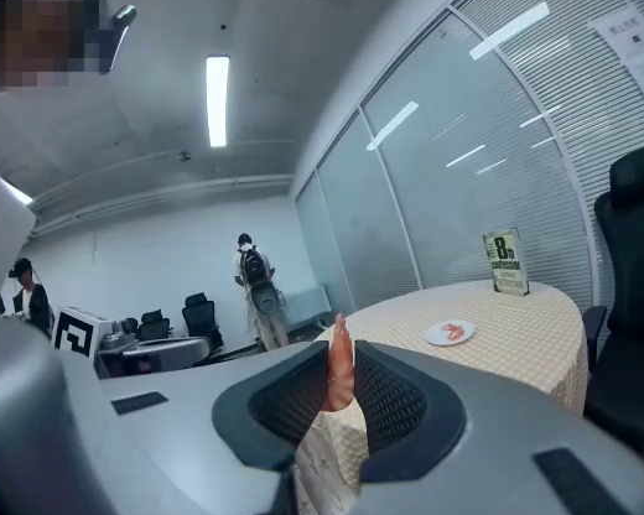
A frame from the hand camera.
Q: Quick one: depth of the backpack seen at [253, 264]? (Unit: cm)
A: About 223.4 centimetres from the camera.
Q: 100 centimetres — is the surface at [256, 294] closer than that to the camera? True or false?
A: false
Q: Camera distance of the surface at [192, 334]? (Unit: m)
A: It's roughly 2.302 metres from the lens.
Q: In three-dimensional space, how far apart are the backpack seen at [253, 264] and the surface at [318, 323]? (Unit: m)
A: ~1.567 metres
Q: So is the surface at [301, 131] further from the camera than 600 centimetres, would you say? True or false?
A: false
